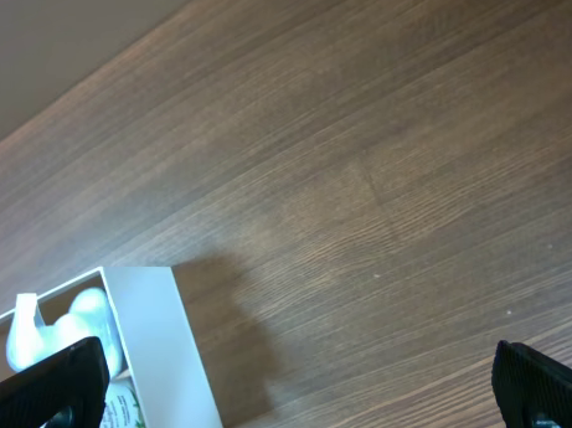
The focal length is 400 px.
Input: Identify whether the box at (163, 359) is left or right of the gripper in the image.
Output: left
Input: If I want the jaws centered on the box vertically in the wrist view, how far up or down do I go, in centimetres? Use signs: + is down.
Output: 21.0
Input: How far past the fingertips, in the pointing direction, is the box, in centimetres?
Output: 21.0
